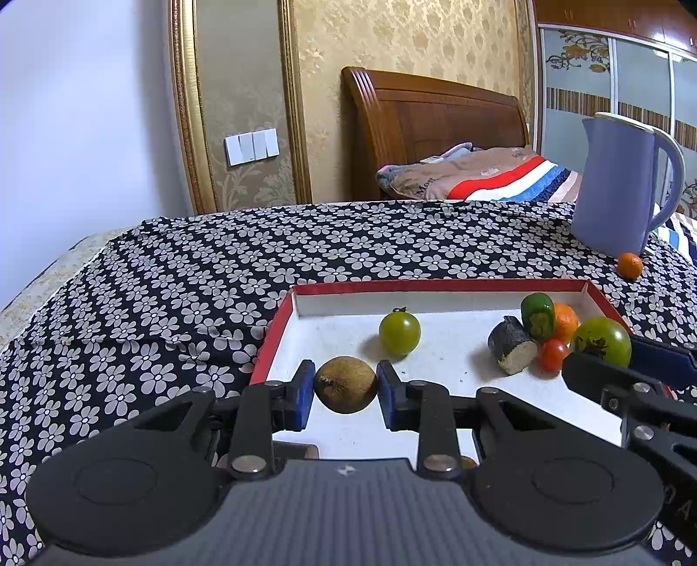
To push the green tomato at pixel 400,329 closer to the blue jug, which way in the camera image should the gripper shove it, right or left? right
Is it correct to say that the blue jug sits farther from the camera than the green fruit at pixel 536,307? yes
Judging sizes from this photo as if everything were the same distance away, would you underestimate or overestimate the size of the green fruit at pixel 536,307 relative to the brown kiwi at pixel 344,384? underestimate
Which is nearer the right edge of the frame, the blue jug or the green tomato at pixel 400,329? the blue jug
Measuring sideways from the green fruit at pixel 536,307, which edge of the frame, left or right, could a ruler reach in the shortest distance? right
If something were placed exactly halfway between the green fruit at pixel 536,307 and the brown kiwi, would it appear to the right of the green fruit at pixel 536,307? no
